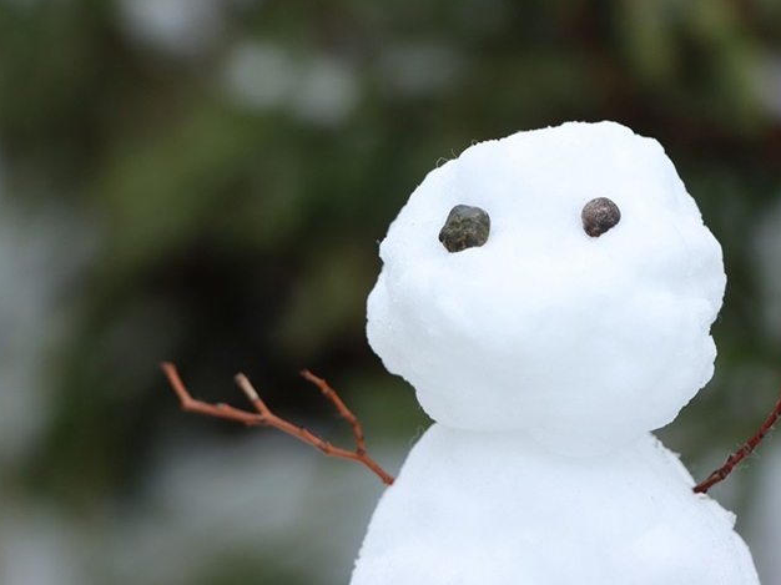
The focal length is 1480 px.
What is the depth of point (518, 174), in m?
0.51
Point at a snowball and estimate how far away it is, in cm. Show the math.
Location: (552, 292)
Opposite edges: (369, 317), (721, 270)
Size in pixels = sqrt((721 - 369)^2 + (317 - 270)^2) = 355 px
Physical size ≈ 12.0 cm
Distance from the camera = focal length * physical size / size in pixels = 1480 * 12.0 / 355 = 50.0 cm
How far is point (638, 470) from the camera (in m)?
0.52
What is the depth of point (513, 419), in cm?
51.0
